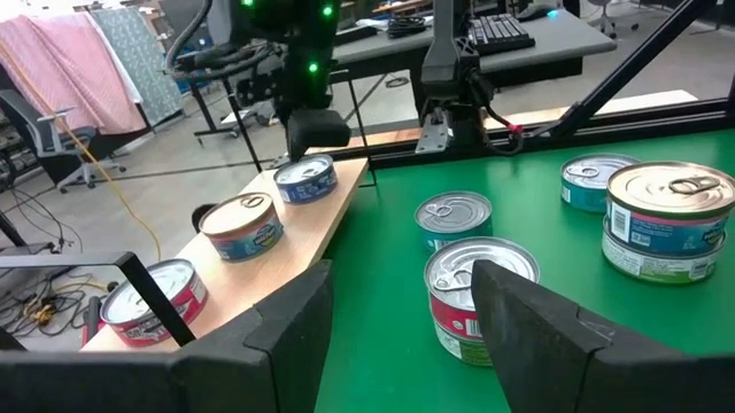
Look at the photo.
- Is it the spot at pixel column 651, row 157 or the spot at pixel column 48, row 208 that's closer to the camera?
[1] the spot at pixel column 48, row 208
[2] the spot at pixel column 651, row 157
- 2
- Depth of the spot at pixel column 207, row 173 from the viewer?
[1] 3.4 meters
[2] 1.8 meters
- 1
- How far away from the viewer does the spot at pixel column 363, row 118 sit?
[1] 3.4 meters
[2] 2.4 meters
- 1
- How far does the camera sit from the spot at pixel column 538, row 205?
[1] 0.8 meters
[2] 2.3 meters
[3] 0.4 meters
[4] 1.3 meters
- 3
